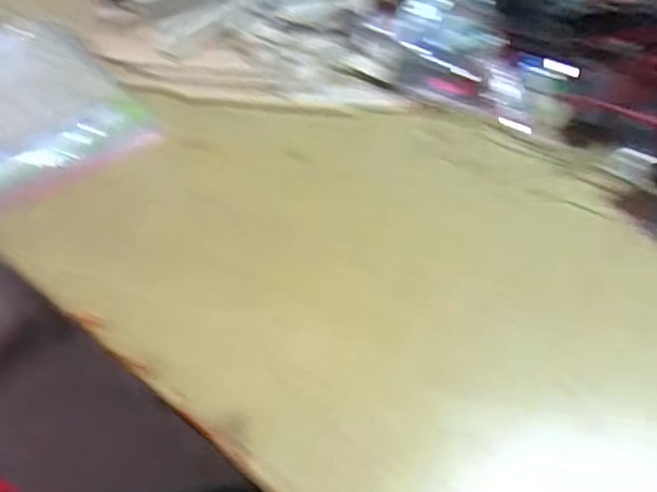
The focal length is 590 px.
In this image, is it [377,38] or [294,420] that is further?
[377,38]

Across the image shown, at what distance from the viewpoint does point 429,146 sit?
0.44m

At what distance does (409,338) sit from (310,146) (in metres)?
0.19

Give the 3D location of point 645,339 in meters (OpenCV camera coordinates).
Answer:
(0.172, 0.051, 0.314)

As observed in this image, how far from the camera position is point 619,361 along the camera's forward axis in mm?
307

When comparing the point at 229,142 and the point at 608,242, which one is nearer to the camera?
the point at 608,242

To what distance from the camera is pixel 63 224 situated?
40.4cm

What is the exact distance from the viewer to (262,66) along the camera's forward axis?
1.704 ft

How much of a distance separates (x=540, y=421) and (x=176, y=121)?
0.35 m

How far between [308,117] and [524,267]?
0.698ft

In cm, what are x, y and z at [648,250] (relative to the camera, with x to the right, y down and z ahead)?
(19.8, 0.3, 35.8)

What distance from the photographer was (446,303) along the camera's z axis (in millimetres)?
334

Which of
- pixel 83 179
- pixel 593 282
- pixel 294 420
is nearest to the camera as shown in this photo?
pixel 294 420

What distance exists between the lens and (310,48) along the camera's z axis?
0.54 m

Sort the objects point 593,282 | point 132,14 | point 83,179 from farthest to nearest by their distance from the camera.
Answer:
point 132,14 → point 83,179 → point 593,282

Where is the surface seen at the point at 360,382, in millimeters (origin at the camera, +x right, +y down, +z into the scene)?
(17, 72, 311)

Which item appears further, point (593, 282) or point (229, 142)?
point (229, 142)

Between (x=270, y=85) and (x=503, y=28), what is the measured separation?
0.637 feet

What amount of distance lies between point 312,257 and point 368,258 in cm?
3.7

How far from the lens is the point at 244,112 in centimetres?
47.9

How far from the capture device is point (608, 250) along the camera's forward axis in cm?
35.8

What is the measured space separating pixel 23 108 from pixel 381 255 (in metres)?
0.32

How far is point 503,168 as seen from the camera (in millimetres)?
424
